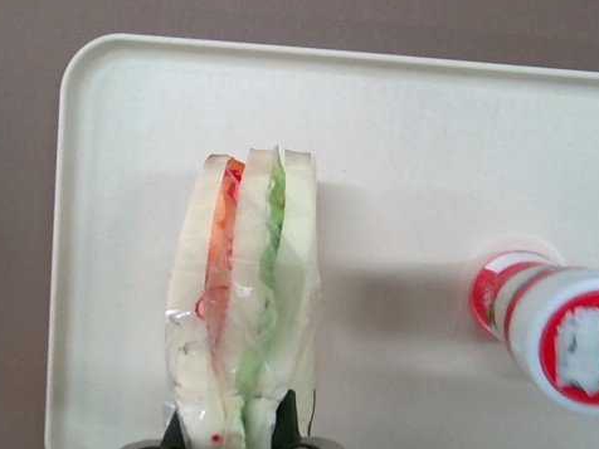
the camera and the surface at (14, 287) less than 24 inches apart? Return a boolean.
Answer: true
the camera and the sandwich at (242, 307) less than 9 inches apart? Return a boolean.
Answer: true
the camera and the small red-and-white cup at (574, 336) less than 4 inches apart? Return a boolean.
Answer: false
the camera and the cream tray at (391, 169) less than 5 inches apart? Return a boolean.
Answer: false
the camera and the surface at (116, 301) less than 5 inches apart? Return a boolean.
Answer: false
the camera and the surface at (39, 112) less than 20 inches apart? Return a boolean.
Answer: true
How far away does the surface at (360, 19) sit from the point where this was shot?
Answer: around 10.2 inches
